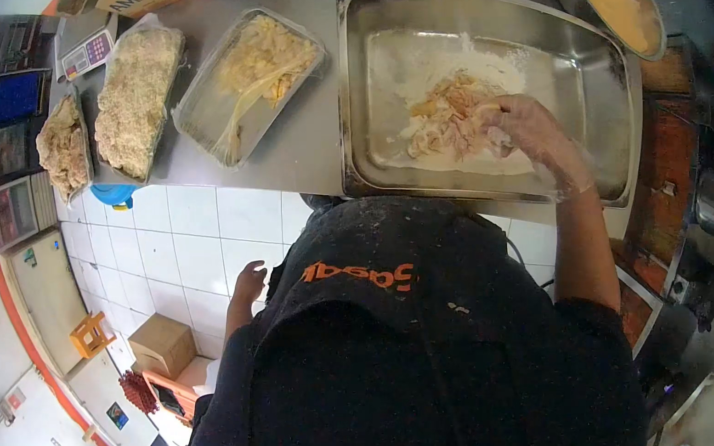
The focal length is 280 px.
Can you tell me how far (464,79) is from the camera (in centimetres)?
42.0

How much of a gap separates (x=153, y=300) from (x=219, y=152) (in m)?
2.087

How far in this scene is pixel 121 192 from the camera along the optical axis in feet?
2.495

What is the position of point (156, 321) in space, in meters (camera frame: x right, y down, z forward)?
(-1.438, 0.690, 1.567)

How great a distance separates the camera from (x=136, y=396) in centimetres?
145.1

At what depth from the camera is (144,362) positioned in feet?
4.928

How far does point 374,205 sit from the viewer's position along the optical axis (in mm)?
323

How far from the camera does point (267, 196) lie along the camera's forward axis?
4.595ft

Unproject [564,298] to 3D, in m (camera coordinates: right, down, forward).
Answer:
(0.247, 0.085, 0.259)

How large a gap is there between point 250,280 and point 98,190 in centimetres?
85.7

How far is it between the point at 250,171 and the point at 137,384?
2316 mm

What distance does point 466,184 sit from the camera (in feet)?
1.680

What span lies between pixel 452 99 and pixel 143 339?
2.230 metres

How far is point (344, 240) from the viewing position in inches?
12.09

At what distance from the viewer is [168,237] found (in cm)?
160.1

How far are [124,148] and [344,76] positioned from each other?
57.5 centimetres

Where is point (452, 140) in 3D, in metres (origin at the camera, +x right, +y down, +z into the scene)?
(0.166, -0.144, 0.461)
